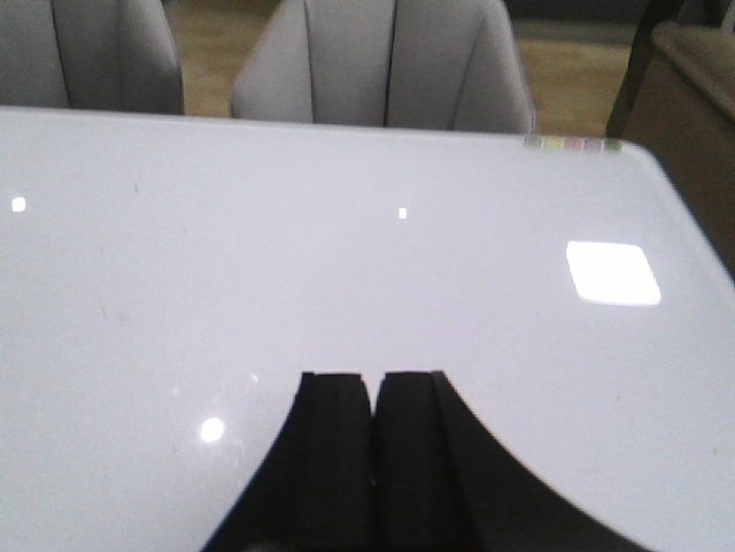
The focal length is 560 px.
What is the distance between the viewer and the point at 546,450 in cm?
45.1

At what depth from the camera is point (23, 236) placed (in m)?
0.613

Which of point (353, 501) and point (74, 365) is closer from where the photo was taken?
point (353, 501)

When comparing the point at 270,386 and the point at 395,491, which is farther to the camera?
the point at 270,386

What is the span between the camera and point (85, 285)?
0.563 metres

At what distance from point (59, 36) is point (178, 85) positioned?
0.282 m

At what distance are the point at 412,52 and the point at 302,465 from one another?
946 mm

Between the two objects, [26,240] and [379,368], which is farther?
[26,240]

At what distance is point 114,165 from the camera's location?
723 mm

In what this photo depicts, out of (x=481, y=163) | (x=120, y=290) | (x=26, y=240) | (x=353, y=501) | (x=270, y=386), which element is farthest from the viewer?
(x=481, y=163)

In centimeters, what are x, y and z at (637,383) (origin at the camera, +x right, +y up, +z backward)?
(24.2, -10.6, -50.3)

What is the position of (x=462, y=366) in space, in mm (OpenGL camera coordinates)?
(88, -93, -508)

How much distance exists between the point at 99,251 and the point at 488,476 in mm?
598

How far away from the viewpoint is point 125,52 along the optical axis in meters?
1.024

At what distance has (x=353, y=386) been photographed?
0.110 meters

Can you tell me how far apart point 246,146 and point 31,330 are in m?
0.366

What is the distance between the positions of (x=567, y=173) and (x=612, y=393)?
0.355 m

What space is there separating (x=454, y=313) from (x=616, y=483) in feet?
0.651

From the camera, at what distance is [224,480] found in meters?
0.422

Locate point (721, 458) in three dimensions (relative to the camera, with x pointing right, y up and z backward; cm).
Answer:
(28.4, -15.5, -45.2)

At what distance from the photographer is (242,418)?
0.461 metres

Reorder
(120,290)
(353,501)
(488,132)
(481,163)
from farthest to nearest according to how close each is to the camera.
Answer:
(488,132) > (481,163) > (120,290) > (353,501)

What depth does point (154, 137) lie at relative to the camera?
0.781 metres
